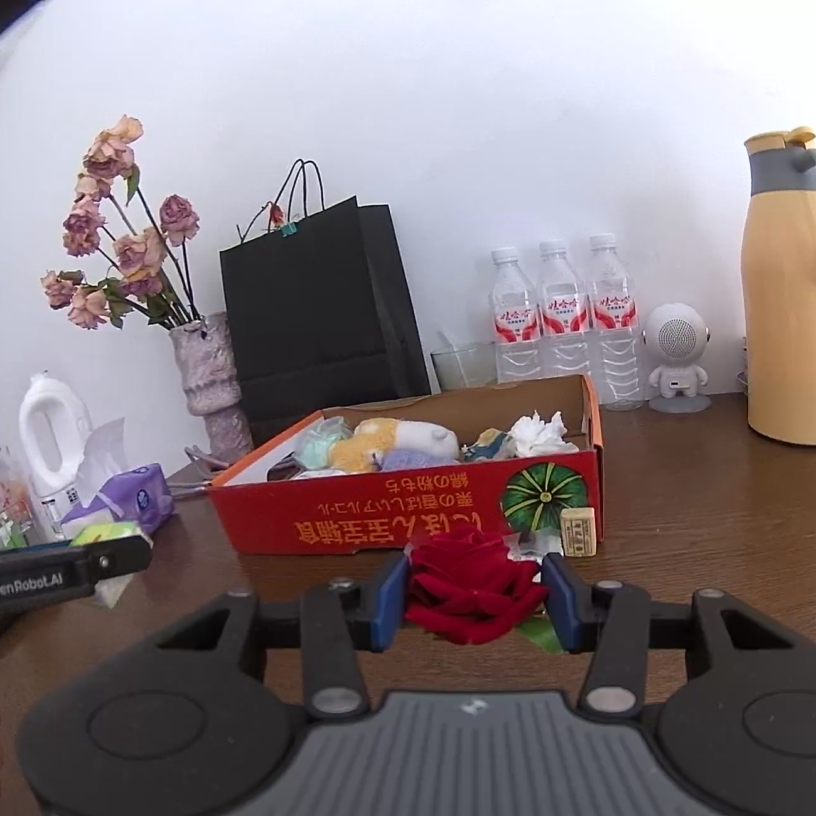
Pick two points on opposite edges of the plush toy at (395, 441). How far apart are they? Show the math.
Physical size ≈ 12.8 cm
Endpoints: (330, 450), (454, 434)
Size in pixels = √((454 − 330)² + (450 − 434)²) = 125 px
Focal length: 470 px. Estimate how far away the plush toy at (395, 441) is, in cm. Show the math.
Depth = focal length × physical size / size in pixels = 470 × 12.8 / 125 = 48.1 cm
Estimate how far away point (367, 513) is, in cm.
33.4
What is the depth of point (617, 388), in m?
0.57
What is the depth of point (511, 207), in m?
0.56
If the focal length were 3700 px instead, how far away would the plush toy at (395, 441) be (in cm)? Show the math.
Depth = focal length × physical size / size in pixels = 3700 × 12.8 / 125 = 378.9 cm
